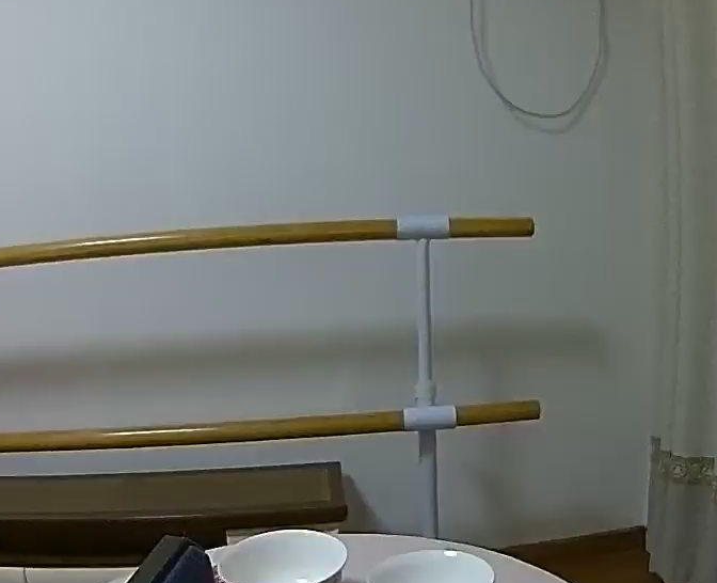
For the surface at x=205, y=301 and the surface at x=708, y=247, whose distance to the camera is larger? Reply in plain English.
=> The more distant is the surface at x=205, y=301.
Work out how far the surface at x=538, y=526 is from the camera's viewpoint. Reply in plain English.
=> Maybe 6.5 feet.
From this vantage point, how far off is the surface at x=477, y=172? Reply in plain English.
=> About 6.2 feet.
Could you tell me how far apart the surface at x=573, y=22 and the surface at x=477, y=172 really are? Reply in plain English.
=> Close to 2.0 feet.
Work out how far the surface at x=573, y=22 is from the camera's viewpoint. Reply in plain English.
=> The depth is 6.2 feet.
Distance from camera to the surface at x=363, y=28: does it exceed 10 feet? Reply YES or NO.
=> NO
Looking at this photo, what's the depth of the surface at x=666, y=129? Reply in plain English.
=> Depth: 6.0 feet.
